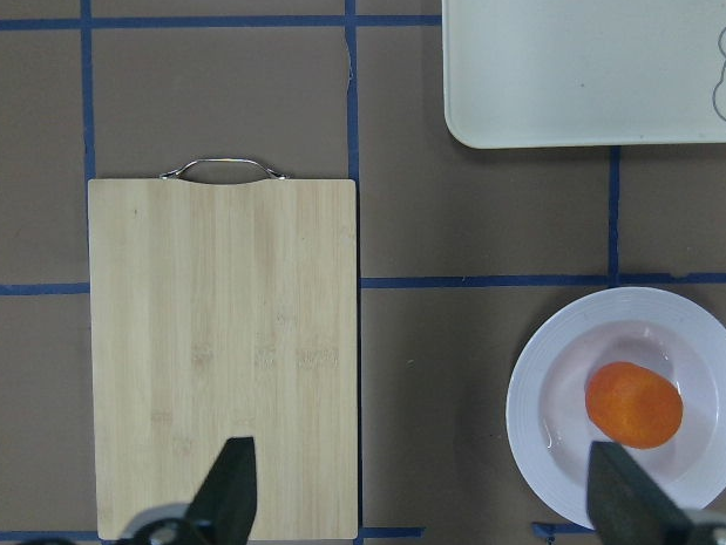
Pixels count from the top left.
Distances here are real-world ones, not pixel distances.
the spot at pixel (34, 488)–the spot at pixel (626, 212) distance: 24.3 inches
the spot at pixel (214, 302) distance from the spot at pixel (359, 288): 5.3 inches
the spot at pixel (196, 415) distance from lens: 19.8 inches
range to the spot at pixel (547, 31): 19.3 inches
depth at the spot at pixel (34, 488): 20.2 inches
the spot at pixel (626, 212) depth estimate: 19.8 inches
